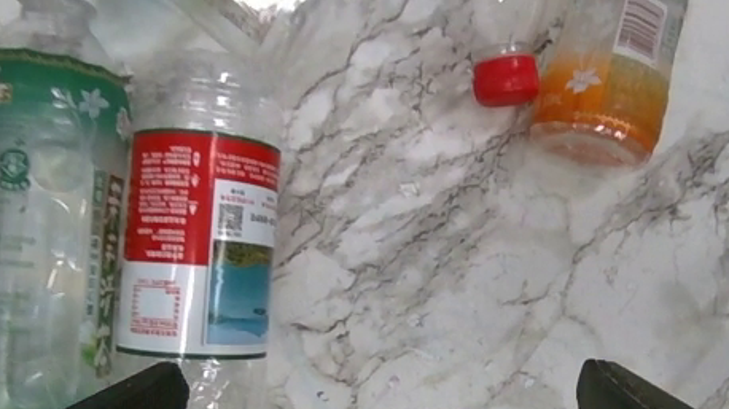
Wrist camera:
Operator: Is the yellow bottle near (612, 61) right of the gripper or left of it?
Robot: Right for the yellow bottle near (612, 61).
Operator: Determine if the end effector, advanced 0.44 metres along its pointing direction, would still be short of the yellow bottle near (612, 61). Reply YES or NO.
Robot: NO
